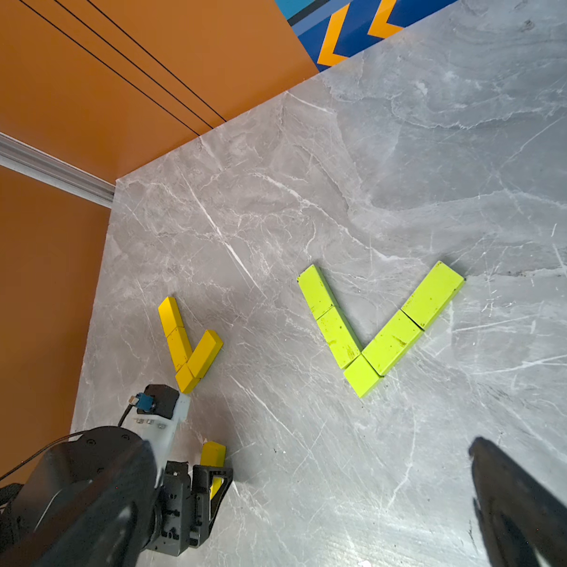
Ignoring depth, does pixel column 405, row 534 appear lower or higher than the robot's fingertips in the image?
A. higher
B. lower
B
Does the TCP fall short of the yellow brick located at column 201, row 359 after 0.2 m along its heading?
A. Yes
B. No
A
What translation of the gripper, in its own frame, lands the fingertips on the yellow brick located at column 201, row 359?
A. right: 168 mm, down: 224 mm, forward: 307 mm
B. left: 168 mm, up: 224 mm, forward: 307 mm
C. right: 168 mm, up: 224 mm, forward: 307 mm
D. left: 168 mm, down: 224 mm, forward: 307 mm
D
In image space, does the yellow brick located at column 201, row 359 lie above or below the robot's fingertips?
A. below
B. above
B
